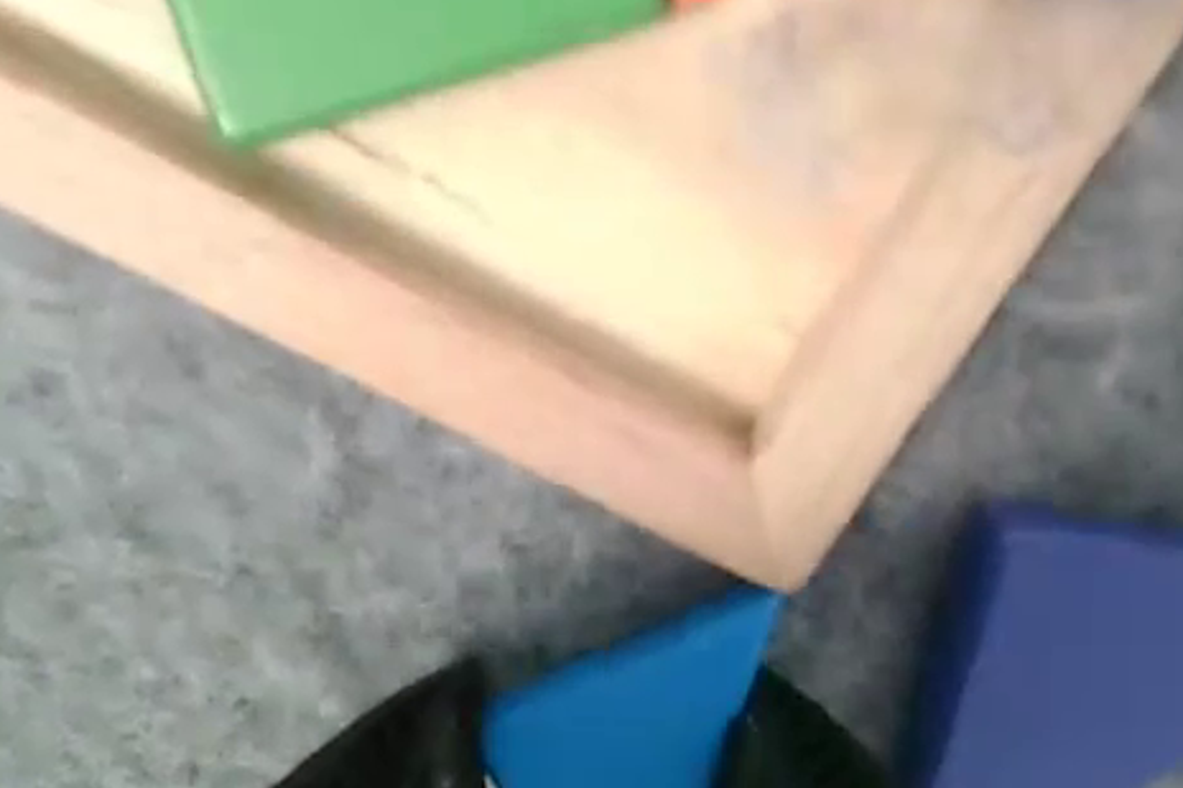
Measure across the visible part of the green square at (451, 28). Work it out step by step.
Real size ~ 3.4 cm
Edges: (177, 28), (628, 28)
Apparent size = 628 - 177 = 451 px
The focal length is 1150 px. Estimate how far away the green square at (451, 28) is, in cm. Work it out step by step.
Depth = focal length * real size / apparent size = 1150 * 3.4 / 451 = 8.7 cm
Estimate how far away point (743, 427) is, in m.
0.10
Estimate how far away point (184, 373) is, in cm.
10.6
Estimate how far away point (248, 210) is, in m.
0.09
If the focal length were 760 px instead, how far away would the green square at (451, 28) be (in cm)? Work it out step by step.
Depth = focal length * real size / apparent size = 760 * 3.4 / 451 = 5.7 cm
